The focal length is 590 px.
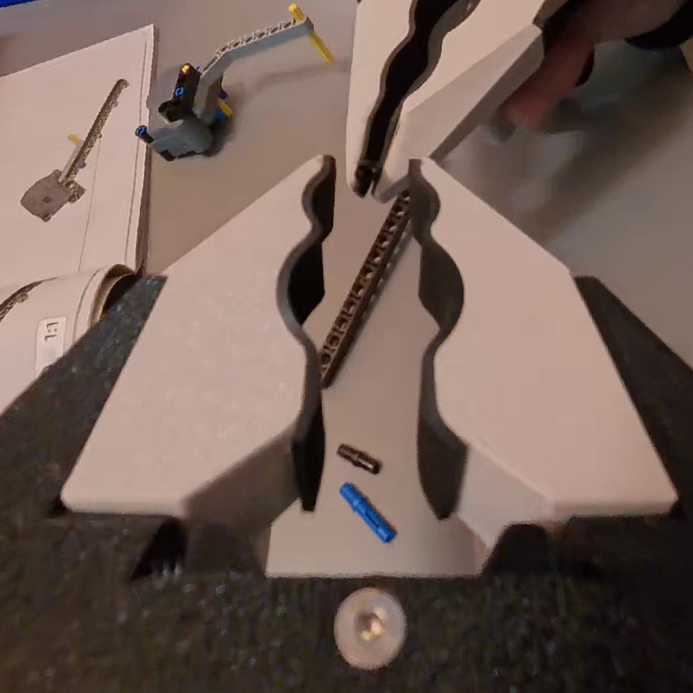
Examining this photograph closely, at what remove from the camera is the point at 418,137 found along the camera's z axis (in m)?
0.15

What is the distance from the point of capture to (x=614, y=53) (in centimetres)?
26.3

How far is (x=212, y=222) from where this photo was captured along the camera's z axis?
0.973ft

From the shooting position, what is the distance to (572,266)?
235 mm

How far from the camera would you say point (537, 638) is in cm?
5.5

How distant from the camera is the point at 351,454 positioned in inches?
9.13

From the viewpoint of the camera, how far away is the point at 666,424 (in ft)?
0.24

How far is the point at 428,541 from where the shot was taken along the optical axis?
0.717 ft
